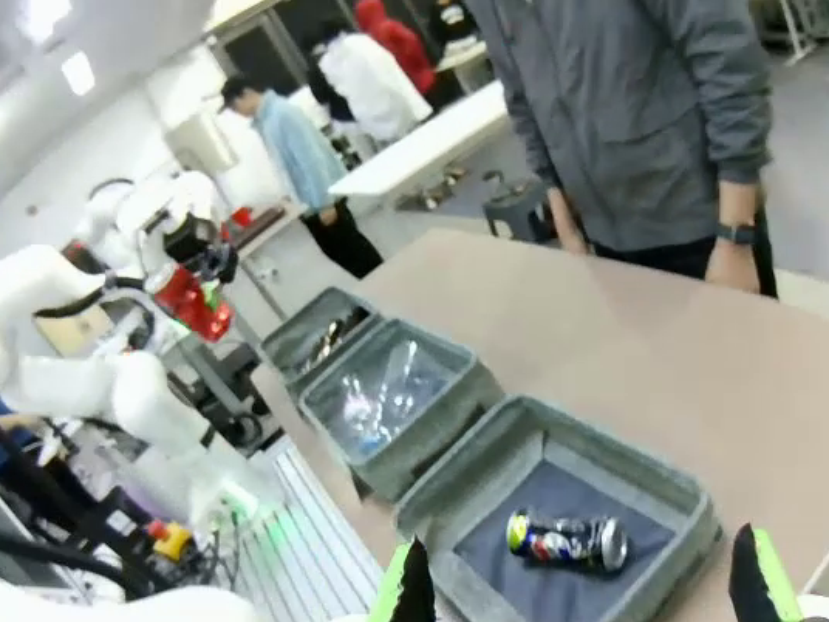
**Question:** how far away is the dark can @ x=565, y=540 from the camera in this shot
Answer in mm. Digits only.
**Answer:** 514

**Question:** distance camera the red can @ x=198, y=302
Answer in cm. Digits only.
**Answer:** 67.4

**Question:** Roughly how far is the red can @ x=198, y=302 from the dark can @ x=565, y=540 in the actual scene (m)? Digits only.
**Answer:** 0.535

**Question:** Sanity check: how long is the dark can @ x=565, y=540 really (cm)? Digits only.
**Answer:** 12.0

